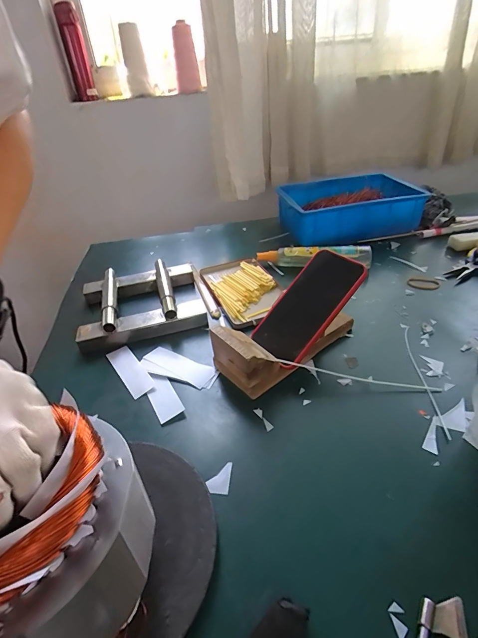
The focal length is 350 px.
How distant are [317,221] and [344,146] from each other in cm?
54.5

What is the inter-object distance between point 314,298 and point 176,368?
0.23 meters

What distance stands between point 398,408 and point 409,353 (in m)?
0.10

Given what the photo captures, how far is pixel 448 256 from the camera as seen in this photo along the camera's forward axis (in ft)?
2.25

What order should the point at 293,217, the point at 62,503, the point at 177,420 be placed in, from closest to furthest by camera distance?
1. the point at 62,503
2. the point at 177,420
3. the point at 293,217

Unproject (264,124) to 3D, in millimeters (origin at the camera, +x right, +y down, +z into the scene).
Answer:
(73, -550, 991)

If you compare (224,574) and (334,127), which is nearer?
(224,574)

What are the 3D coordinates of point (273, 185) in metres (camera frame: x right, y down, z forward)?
(0.104, -0.404, 1.060)

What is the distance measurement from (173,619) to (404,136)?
1.27 m

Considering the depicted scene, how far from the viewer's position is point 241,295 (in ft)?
1.96

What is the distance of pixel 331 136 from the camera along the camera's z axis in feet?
3.51

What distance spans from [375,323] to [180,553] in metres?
0.41

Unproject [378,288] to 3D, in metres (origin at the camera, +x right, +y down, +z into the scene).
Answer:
(0.246, -0.053, 0.614)

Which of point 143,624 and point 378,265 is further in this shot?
point 378,265

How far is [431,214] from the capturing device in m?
0.78

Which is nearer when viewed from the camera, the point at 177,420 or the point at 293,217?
the point at 177,420

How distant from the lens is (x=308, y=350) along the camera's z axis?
1.613 feet

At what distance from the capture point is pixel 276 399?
1.401 feet

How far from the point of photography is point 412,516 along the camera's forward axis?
12.37 inches

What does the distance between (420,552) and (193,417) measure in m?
0.26

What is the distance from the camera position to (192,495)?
1.064 feet

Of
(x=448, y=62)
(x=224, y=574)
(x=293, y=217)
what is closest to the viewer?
(x=224, y=574)

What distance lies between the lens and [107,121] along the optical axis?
3.508 ft
